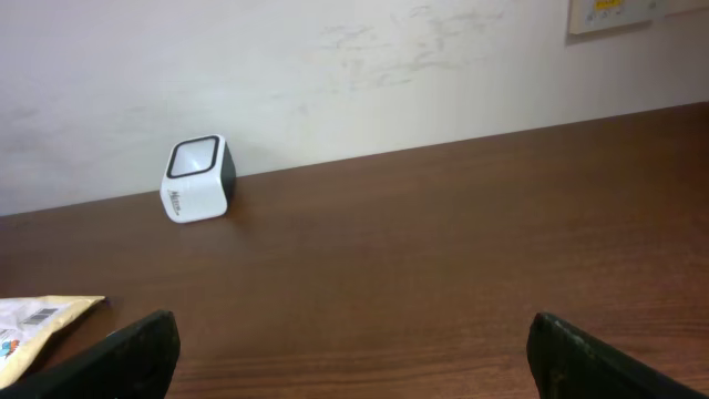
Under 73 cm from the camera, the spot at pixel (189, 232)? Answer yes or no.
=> Yes
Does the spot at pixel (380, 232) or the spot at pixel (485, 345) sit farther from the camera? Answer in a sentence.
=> Out of the spot at pixel (380, 232) and the spot at pixel (485, 345), the one further from the camera is the spot at pixel (380, 232).
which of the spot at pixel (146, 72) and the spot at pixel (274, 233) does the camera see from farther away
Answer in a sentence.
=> Of the spot at pixel (146, 72) and the spot at pixel (274, 233), the more remote from the camera is the spot at pixel (146, 72).
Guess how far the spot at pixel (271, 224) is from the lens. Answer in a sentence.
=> The distance from the camera to the spot at pixel (271, 224) is 48.8 cm.
